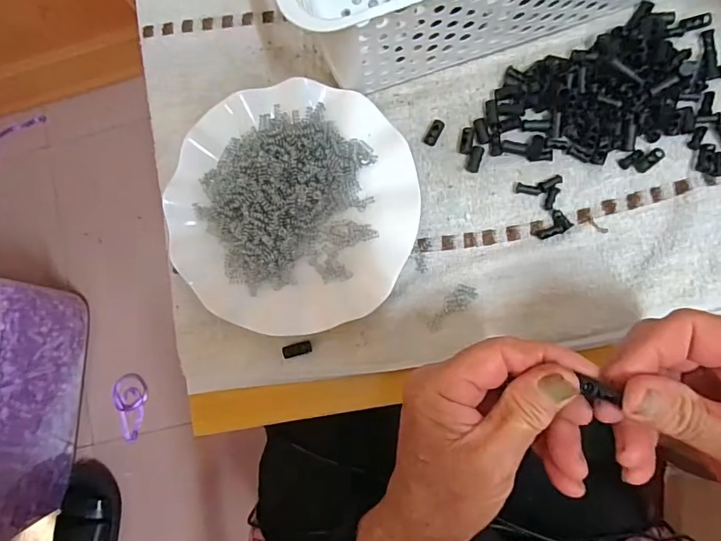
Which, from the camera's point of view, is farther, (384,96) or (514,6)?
(384,96)

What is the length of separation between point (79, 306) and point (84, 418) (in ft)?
0.676

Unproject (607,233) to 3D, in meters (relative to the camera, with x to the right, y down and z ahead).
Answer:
(0.173, -0.026, 0.341)

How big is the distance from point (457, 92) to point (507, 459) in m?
0.263

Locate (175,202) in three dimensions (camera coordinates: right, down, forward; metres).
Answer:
(-0.139, -0.051, 0.351)

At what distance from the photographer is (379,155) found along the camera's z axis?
34.9 cm

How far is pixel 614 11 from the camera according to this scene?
34.8cm

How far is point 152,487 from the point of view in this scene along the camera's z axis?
0.856m

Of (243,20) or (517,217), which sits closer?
(517,217)

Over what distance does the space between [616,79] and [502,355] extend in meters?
0.223

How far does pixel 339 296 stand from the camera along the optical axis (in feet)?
1.111

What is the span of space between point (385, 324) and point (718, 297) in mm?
223

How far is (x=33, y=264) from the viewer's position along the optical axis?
867 mm

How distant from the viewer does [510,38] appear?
33.9cm

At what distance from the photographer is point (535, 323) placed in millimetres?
338

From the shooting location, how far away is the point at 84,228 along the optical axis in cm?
89.2

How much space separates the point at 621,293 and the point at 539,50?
0.185 metres

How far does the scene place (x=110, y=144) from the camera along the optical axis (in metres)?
0.901

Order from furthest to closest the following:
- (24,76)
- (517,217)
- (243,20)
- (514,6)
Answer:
(24,76), (243,20), (517,217), (514,6)

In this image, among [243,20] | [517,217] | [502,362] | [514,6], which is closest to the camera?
[502,362]

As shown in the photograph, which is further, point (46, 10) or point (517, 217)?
point (46, 10)

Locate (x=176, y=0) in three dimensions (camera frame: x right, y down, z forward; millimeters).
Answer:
(-155, -226, 393)

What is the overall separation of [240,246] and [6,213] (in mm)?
814
